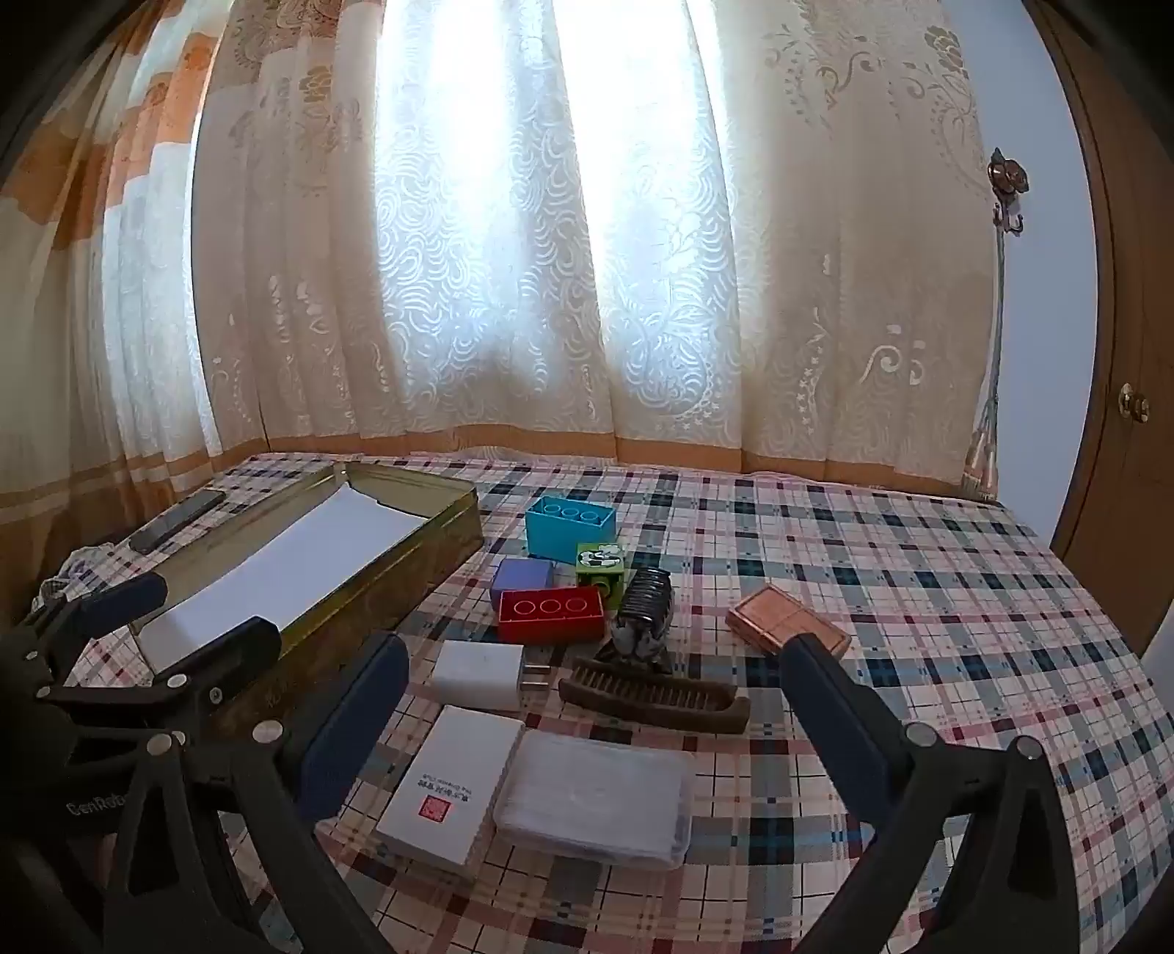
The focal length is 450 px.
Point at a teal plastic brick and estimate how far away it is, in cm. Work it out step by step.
Pixel: (560, 525)
Endpoints: (525, 524), (615, 539)
Apparent size = √((615 - 525)² + (539 - 524)²) = 91 px
Real size ≈ 7.0 cm
Depth = focal length · real size / apparent size = 450 · 7.0 / 91 = 34.6 cm
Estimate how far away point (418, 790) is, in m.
0.150
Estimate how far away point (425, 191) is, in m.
0.412
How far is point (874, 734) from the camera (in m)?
0.061
